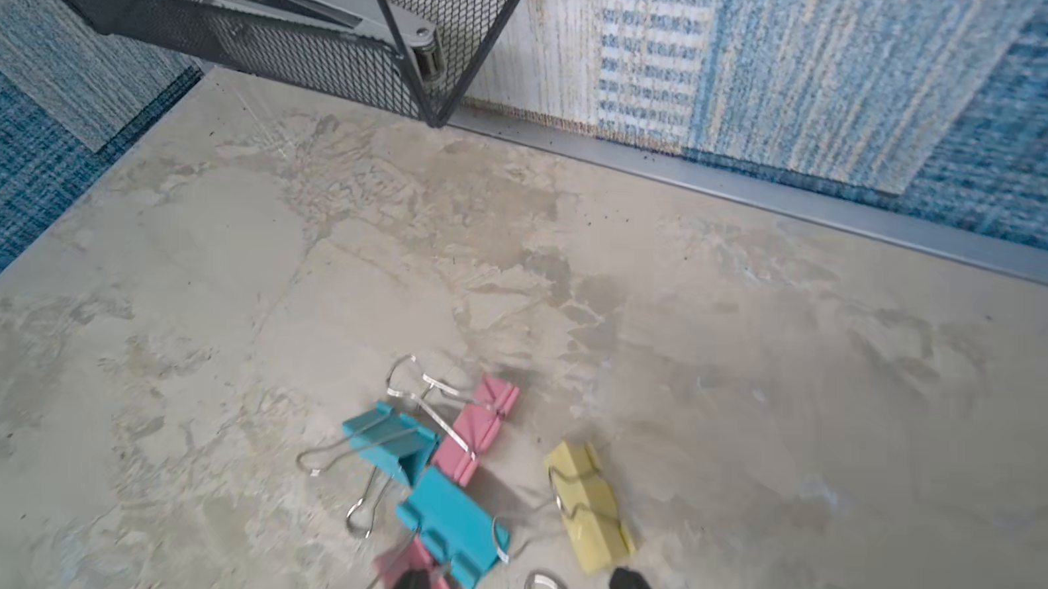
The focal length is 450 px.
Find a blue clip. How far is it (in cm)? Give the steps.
Location: (436, 511)
Endpoints: (414, 488), (492, 567)
Apparent span = √((492 - 414)² + (567 - 488)²) = 111 px
Real span ≈ 5.1 cm
Distance from the camera = focal length · real span / apparent span = 450 · 5.1 / 111 = 20.7 cm
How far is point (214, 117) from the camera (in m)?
0.418
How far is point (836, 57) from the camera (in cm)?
23.5
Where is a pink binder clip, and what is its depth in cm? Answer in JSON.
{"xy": [480, 418], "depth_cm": 22.7}
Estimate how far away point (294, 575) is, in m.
0.228
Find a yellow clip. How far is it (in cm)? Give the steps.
Location: (582, 490)
Endpoints: (561, 513), (613, 493)
Apparent span = √((613 - 561)² + (513 - 493)²) = 56 px
Real span ≈ 2.6 cm
Distance from the camera = focal length · real span / apparent span = 450 · 2.6 / 56 = 20.9 cm
